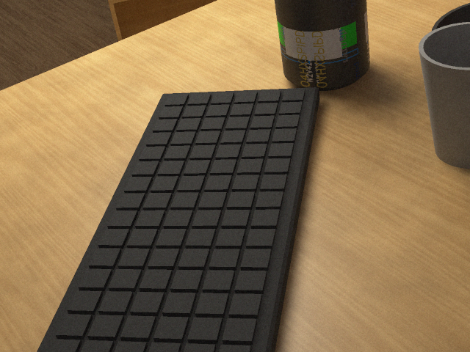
(1) Tell me how far it is between the spot at pixel column 172, row 66 and the keyboard near column 196, row 229.
Solution: 26.8 cm
(2) Depth to the spot at pixel column 396, row 306, please.
Solution: 44.4 cm
(3) distance camera the spot at pixel column 172, row 66
Solution: 72.9 cm
